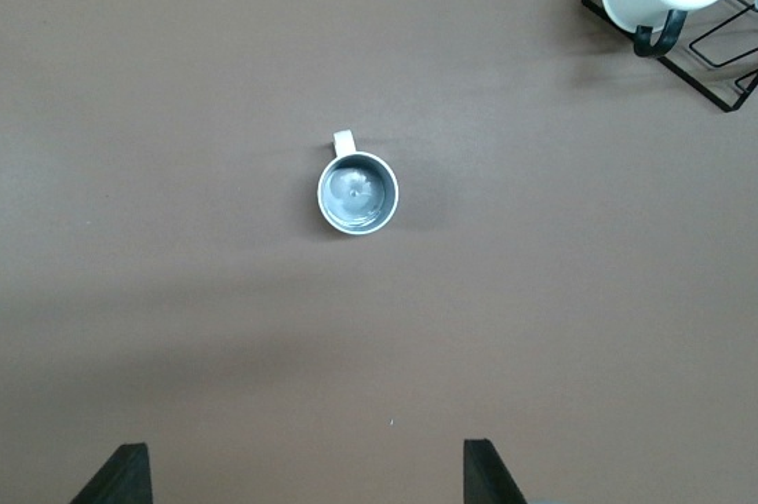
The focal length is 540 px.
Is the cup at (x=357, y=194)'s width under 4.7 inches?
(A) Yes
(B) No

A

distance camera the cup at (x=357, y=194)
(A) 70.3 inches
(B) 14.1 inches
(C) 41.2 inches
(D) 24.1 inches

D

